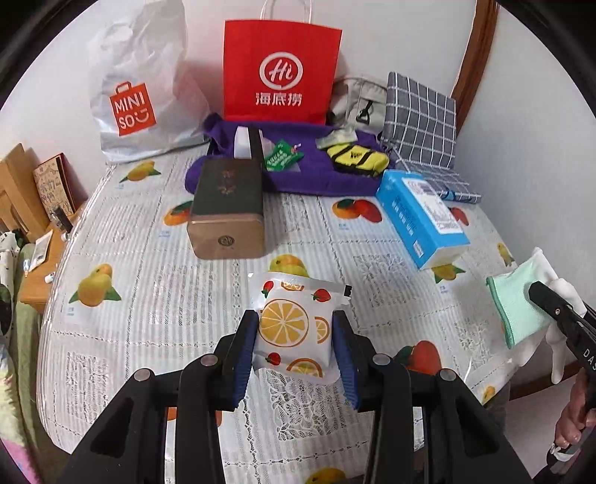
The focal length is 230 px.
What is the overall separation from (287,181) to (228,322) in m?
0.212

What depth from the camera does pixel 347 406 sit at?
0.181 meters

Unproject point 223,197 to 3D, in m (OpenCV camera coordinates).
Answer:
(-0.075, -0.066, 0.230)

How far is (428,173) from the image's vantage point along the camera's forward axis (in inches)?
17.50

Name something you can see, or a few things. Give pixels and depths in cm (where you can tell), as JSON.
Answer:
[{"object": "green sachet", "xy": [282, 156], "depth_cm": 38.0}, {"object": "table", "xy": [156, 282], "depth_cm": 22.8}, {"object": "small puffy packet", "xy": [294, 324], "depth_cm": 11.2}, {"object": "red paper bag", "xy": [279, 70], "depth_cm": 33.6}, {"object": "grey checked cushion", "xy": [421, 111], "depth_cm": 39.2}, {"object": "purple tray", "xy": [308, 171]}]

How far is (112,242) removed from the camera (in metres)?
0.249

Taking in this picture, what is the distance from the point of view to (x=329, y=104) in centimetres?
44.5

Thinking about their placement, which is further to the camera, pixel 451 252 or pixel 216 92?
pixel 216 92

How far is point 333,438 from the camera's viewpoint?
161mm

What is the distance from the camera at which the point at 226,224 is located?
216mm

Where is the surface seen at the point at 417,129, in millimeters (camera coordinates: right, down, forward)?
(287, -302, 416)

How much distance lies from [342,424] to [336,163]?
38.2cm

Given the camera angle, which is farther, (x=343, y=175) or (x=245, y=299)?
(x=343, y=175)

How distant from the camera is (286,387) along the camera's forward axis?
0.187 meters

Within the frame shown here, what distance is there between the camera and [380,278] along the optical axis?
10.70 inches

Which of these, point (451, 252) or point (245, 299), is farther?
point (451, 252)

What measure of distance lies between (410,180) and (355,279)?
193 millimetres

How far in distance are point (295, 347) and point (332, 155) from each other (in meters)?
0.363
